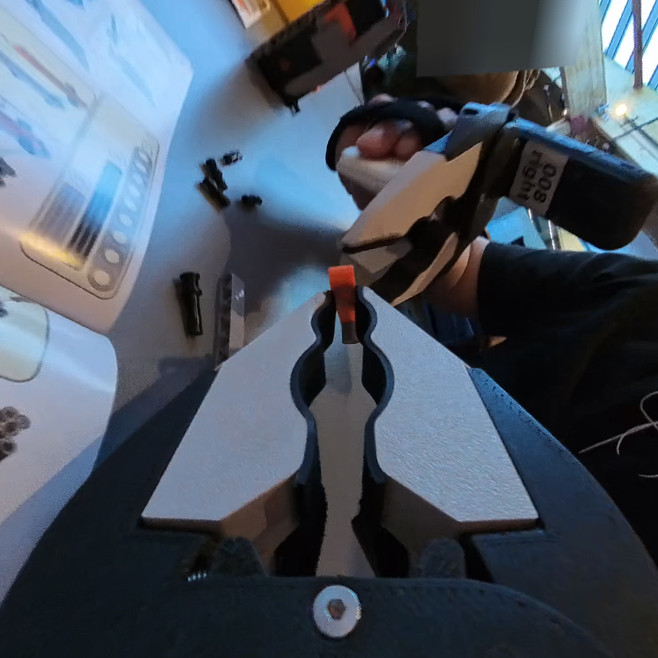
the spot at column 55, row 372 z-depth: 91 mm
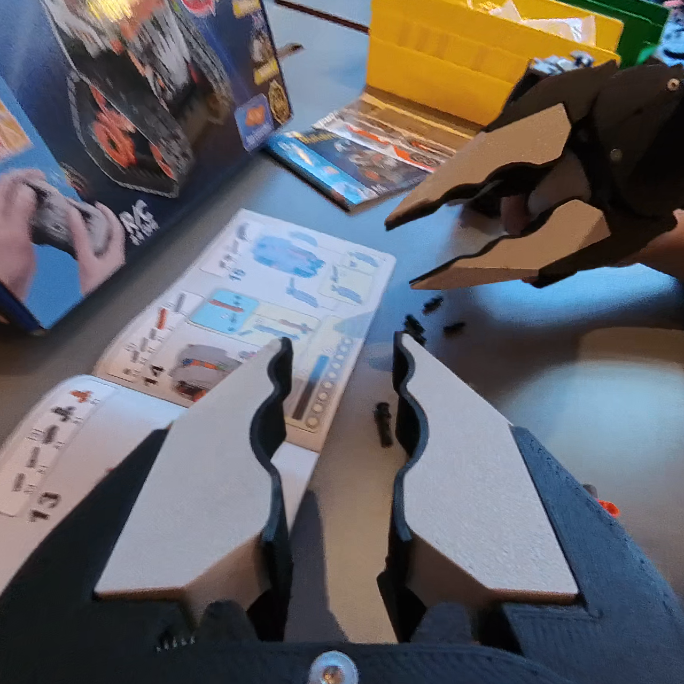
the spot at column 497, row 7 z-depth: 631 mm
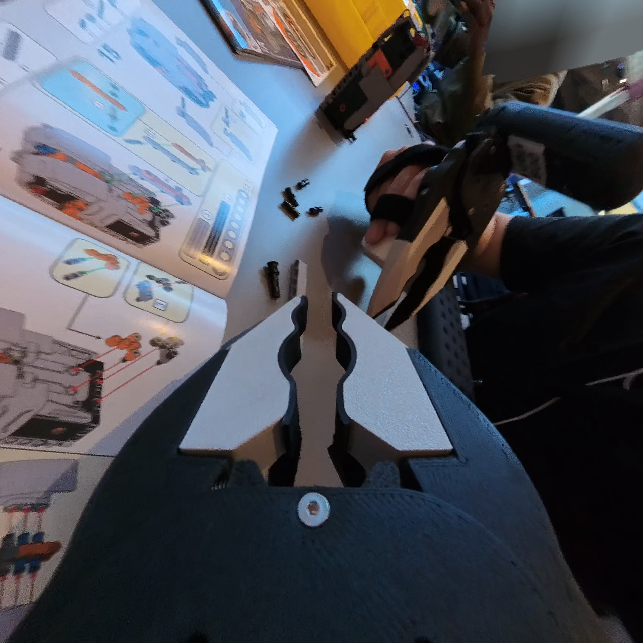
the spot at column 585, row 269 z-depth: 334 mm
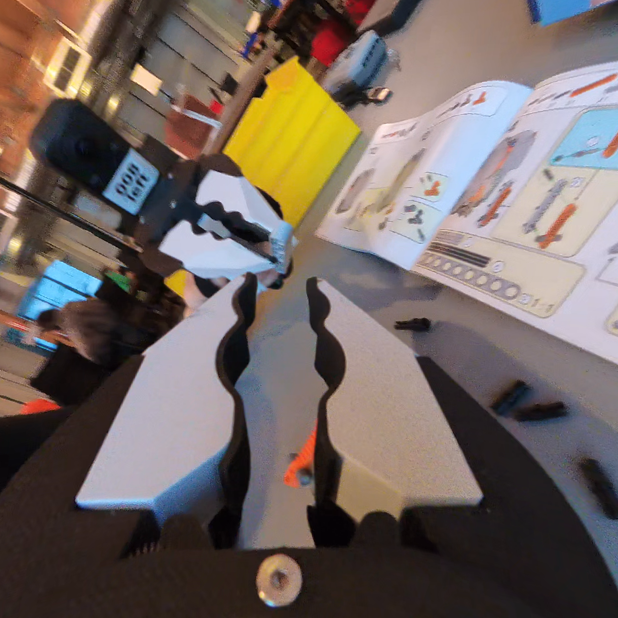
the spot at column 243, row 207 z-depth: 205 mm
